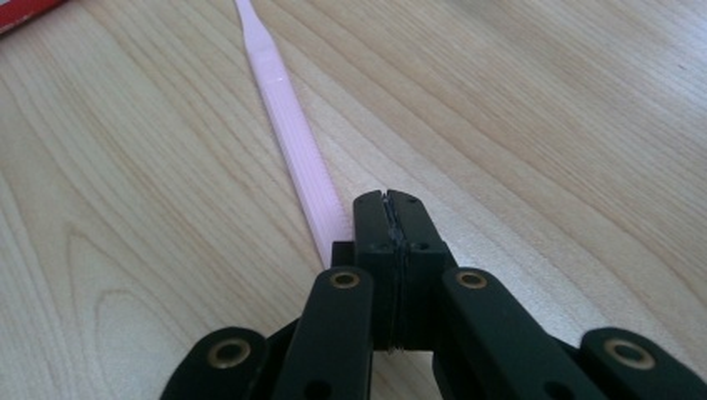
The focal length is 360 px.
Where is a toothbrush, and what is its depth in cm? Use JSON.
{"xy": [287, 125], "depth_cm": 13.7}
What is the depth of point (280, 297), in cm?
11.5
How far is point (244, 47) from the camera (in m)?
0.156
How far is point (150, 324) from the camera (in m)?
0.115
